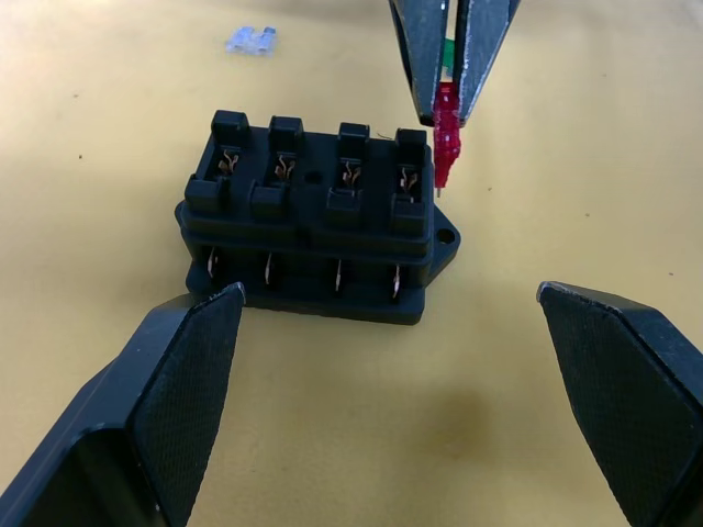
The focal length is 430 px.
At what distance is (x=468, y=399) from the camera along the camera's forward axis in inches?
4.36

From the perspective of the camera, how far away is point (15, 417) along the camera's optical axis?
0.349 feet

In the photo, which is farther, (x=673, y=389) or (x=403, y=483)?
(x=403, y=483)

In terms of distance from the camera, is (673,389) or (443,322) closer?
(673,389)

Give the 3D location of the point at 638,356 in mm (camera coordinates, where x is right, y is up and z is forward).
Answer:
(46, -16, 67)

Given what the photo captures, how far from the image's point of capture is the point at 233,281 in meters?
0.12

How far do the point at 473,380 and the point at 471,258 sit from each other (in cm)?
3.9

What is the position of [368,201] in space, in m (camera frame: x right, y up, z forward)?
(0.005, 0.014, 0.114)

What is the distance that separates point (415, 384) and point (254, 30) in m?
0.17

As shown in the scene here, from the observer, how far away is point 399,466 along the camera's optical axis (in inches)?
4.06

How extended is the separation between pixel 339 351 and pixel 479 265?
0.05 meters

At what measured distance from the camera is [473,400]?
110mm

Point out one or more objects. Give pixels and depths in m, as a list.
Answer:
- red fuse [445, 135]: 0.090 m

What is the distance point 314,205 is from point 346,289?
2.5 centimetres

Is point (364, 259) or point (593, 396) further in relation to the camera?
point (364, 259)

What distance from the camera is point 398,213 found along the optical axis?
0.342 feet

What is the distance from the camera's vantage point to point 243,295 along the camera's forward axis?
10.9 centimetres

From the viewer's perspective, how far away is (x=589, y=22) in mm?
202
